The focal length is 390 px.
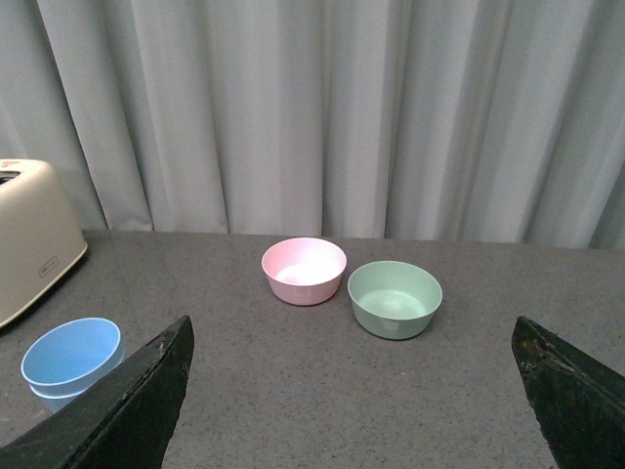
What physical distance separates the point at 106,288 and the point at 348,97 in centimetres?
46.2

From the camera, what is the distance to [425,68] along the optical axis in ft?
1.905

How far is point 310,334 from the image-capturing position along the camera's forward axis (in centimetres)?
48.9

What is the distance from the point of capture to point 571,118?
605mm

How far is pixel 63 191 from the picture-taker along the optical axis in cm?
58.4

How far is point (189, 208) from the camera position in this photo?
0.688 metres

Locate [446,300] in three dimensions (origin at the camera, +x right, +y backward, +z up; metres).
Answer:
(0.188, -0.546, -0.086)

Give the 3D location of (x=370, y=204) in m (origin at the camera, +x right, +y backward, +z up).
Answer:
(0.099, -0.668, 0.059)

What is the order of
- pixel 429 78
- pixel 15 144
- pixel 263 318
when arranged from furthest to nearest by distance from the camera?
pixel 15 144
pixel 429 78
pixel 263 318

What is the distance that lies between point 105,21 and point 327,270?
0.487 m

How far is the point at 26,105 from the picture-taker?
592mm

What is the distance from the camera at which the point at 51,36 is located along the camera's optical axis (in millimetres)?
535

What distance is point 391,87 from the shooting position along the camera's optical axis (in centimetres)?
57.0

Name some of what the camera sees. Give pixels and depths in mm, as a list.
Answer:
- toaster (35, 239): 529 mm

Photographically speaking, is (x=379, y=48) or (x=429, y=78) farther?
(x=429, y=78)

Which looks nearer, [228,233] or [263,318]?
[263,318]

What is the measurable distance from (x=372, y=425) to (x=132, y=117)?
57.6cm

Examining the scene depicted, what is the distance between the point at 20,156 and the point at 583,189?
0.936m
